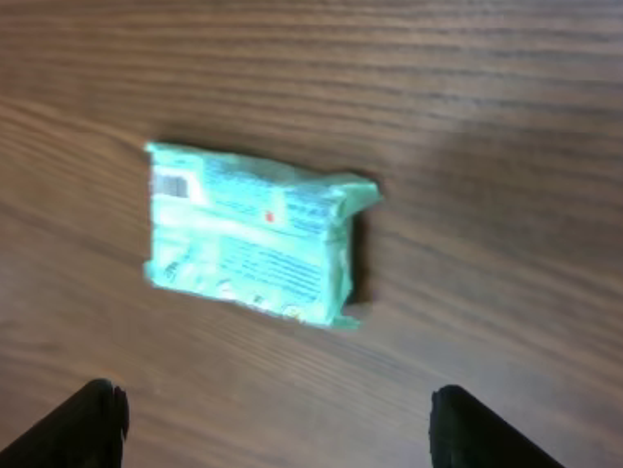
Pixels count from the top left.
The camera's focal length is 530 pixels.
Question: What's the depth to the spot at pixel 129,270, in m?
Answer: 0.314

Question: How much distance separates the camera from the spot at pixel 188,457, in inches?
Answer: 13.4

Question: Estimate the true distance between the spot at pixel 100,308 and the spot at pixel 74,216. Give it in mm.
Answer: 61

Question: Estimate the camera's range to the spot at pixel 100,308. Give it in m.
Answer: 0.333

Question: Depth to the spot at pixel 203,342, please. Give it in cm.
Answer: 30.6

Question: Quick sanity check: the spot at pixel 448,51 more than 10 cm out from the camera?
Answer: yes

